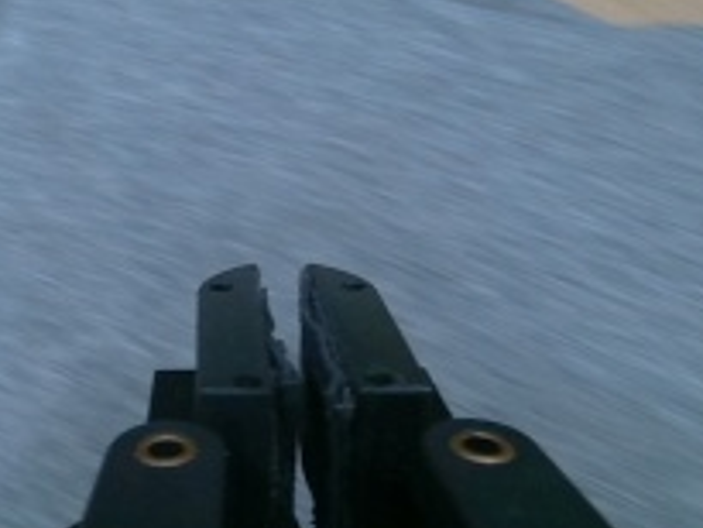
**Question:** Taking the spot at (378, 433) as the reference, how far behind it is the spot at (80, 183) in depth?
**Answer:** around 81mm

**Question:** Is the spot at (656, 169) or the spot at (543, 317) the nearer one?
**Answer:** the spot at (543, 317)

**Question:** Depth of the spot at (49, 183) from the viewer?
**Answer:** around 155mm

